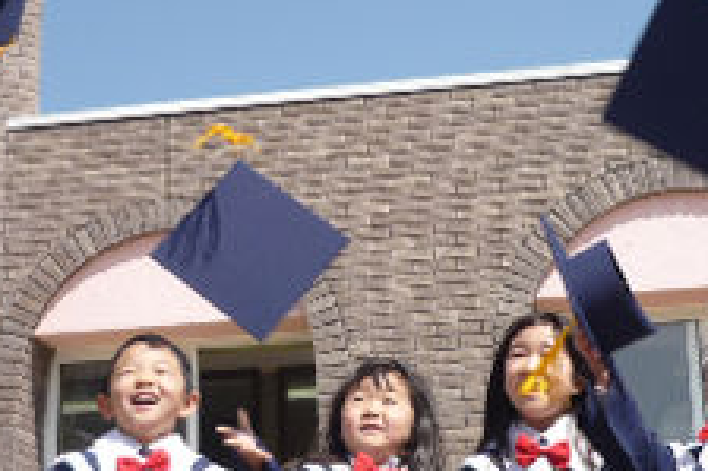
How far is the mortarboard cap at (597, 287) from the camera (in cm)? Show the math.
Opposite edges: (545, 218), (616, 352)
Physical size ≈ 37.6 cm
Size in pixels = √((616 - 545)² + (352 - 218)²) = 152 px
Focal length ≈ 1600 px
Distance from the camera = focal length × physical size / size in pixels = 1600 × 37.6 / 152 = 395.8 cm
